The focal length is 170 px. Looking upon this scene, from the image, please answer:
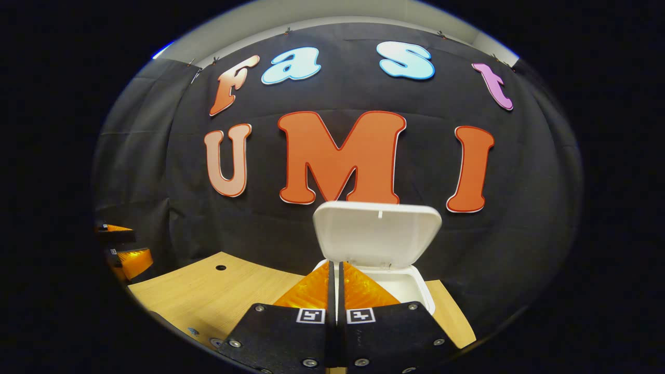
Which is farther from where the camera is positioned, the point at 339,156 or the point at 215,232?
the point at 215,232

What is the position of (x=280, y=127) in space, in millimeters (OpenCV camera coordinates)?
(-148, -199, 411)

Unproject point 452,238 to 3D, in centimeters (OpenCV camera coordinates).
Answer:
(36.6, 16.3, 40.3)

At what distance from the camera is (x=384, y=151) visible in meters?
0.377

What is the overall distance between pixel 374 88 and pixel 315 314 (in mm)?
485

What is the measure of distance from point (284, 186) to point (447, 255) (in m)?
0.577

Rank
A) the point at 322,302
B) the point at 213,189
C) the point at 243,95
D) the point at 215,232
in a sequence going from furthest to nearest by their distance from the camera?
the point at 215,232 → the point at 213,189 → the point at 243,95 → the point at 322,302

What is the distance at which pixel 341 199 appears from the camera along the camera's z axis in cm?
43.0

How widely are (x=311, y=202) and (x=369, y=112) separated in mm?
307

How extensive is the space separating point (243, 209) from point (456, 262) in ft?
2.594

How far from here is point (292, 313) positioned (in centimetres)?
6.0

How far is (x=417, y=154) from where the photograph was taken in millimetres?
367

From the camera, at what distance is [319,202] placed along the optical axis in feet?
1.468

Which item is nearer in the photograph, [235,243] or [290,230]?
[290,230]

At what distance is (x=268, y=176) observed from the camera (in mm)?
464

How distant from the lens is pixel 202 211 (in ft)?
1.872

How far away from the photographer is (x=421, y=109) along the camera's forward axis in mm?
338
